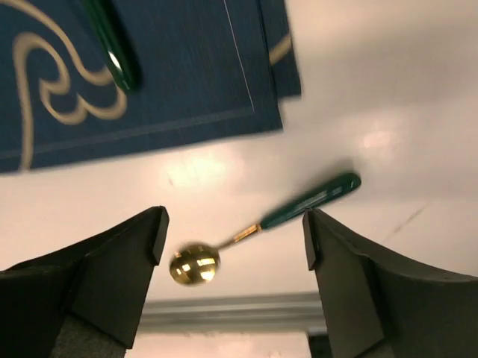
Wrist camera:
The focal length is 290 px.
- Right or left: which way to slide the gripper toward the spoon handle at (346, 183)? Reply in plain English.
- The answer is right.
- If the hand keeps moving straight where it points, how far until the fingertips are level with the spoon handle at (346, 183)? Reply in plain English.
- Estimated 5 centimetres.
